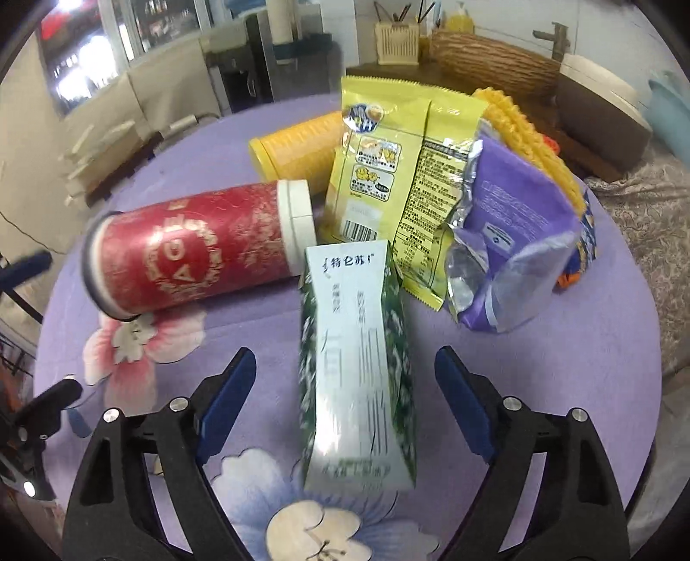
### Find the green-and-white milk carton and give the pixel.
column 357, row 367

### In this picture, how far from the camera is the yellow can? Use mm. Answer in a sentence.
The distance between the lens and the yellow can is 174 millimetres.

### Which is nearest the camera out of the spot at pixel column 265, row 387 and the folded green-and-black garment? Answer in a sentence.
No folded green-and-black garment in view, so I can't say.

### From where this photo was taken, how far away is the yellow snack bag at column 397, row 172? Use mm. Answer in a sentence.
The estimated depth of the yellow snack bag at column 397, row 172 from the camera is 138 millimetres.

### What's the z-distance of the spot at pixel column 506, row 149 from the camera? Use mm. Answer in a sentence.
The depth of the spot at pixel column 506, row 149 is 105 millimetres.

### Tell me the distance from the camera to the spot at pixel column 158, row 107. Use mm. Answer in a sentence.
The spot at pixel column 158, row 107 has a depth from the camera of 644 millimetres.

### How far from the camera would you say the purple foil bag is? Use mm. Answer in a sentence.
The purple foil bag lies at roughly 118 millimetres from the camera.

